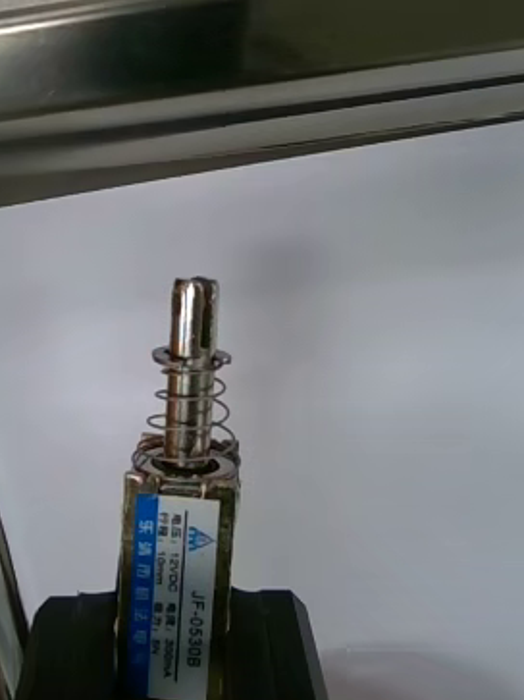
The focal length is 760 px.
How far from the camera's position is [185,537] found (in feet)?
0.309

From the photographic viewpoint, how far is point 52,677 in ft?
0.289

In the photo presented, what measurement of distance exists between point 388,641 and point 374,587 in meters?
0.013

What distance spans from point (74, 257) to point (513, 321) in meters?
0.074

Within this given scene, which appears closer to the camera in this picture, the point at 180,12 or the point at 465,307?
the point at 180,12

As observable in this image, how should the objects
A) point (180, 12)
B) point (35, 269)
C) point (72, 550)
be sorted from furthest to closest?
1. point (72, 550)
2. point (35, 269)
3. point (180, 12)

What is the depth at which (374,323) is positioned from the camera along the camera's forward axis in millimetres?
129

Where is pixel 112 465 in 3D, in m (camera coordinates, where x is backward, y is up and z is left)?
(-0.133, -0.020, 0.026)

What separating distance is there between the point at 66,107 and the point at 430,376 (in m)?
0.080

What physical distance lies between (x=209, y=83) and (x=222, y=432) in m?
0.068

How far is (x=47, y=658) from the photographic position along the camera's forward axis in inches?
3.57

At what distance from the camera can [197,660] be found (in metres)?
0.097

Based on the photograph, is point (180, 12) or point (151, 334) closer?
point (180, 12)

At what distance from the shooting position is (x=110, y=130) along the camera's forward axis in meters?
0.096

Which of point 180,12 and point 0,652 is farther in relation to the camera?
point 0,652

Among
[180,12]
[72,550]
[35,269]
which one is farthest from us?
[72,550]

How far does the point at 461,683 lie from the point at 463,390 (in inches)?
2.56

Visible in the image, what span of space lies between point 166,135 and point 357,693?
0.117 meters

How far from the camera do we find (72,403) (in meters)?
0.128

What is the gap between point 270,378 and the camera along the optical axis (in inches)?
5.14

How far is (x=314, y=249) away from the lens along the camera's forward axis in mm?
122

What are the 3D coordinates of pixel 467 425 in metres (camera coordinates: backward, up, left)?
(-0.139, -0.013, -0.035)

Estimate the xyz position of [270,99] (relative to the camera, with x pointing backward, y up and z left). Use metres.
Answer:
(-0.091, 0.031, -0.001)
